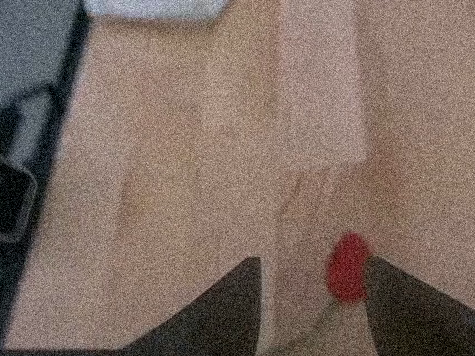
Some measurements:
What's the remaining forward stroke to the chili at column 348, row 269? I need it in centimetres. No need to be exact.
4 centimeters.
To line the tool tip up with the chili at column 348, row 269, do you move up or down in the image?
Down.
